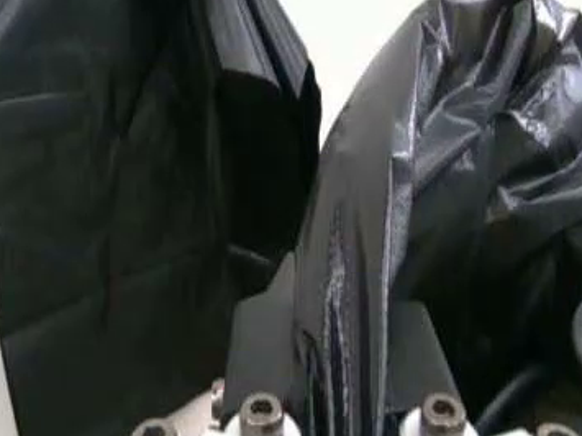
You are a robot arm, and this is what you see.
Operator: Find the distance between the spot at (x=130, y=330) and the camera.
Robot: about 44.5 centimetres
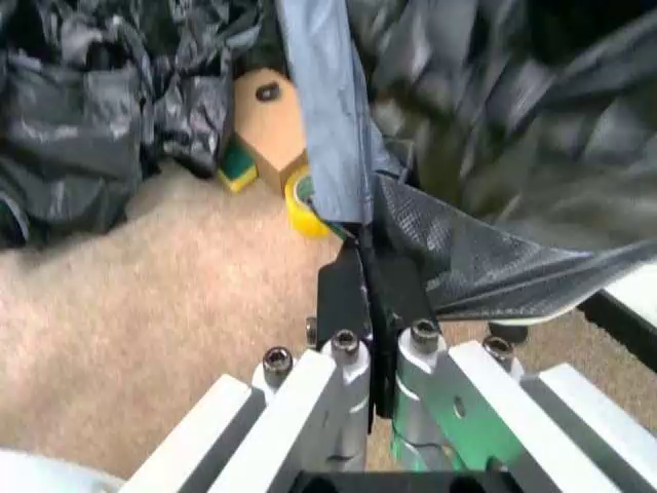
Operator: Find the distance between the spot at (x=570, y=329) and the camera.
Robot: about 54.4 centimetres
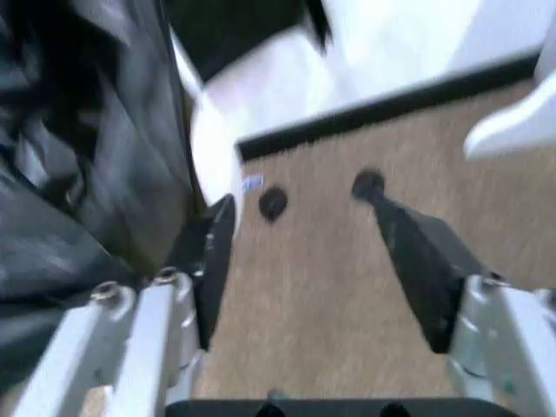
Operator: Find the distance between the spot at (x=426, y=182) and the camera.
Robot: about 53.2 centimetres
